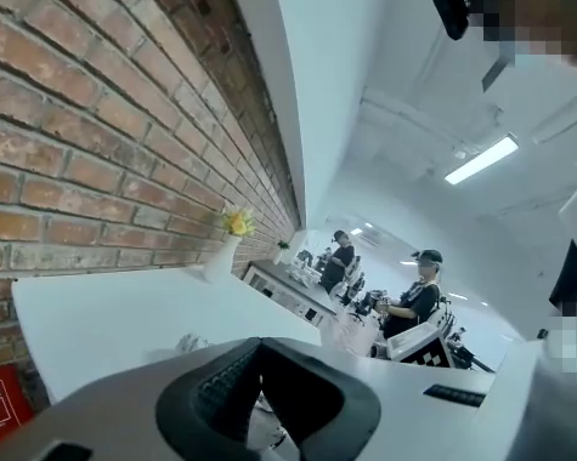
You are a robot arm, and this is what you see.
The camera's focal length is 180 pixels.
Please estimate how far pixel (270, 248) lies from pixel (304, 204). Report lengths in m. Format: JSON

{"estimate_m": 0.569}

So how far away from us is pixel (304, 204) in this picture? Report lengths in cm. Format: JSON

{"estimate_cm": 173.3}

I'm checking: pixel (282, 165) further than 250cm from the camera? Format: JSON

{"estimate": false}

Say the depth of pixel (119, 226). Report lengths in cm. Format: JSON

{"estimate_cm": 30.0}

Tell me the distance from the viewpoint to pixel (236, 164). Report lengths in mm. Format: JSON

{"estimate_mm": 638}

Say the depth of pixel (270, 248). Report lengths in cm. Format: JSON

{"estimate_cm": 189.6}

